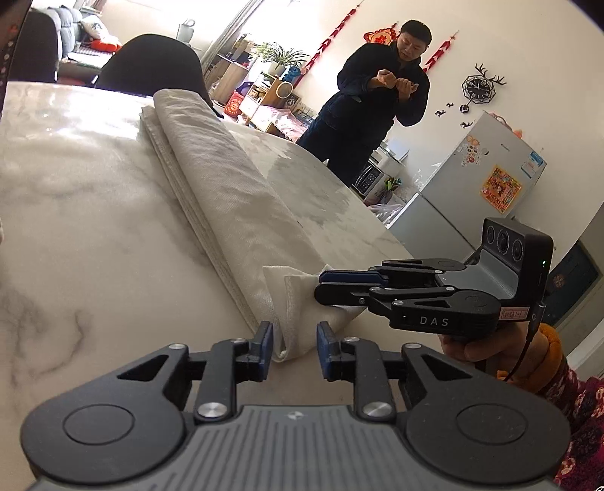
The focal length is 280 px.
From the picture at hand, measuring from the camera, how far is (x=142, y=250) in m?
0.172

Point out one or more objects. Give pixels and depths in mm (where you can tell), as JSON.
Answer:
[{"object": "cream shopping bag", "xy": [227, 196], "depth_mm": 233}, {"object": "marble table", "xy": [76, 208], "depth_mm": 154}, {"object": "person", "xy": [378, 113]}, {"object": "fridge", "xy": [483, 181], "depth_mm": 1372}]

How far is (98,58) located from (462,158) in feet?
9.949

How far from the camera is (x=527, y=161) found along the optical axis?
1.161m

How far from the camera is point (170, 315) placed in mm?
152

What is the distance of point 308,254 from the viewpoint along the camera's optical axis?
266 millimetres

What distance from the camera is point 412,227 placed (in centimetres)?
170.9

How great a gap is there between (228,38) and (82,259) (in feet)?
17.317

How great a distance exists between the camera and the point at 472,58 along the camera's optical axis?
165.5cm

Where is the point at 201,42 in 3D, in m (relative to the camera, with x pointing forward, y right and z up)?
(3.502, -1.588, 3.715)

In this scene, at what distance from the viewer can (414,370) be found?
8.3 centimetres

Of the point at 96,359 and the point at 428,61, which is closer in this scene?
the point at 96,359

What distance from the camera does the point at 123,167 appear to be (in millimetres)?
219

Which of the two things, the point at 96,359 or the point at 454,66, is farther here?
the point at 454,66

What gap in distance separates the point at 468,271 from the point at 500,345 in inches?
3.01

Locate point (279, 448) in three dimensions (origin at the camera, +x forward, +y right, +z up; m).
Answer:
(0.044, -0.003, -0.035)

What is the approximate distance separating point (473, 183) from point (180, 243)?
1752 mm

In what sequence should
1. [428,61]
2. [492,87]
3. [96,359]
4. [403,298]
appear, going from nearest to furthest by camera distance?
[96,359] → [403,298] → [492,87] → [428,61]
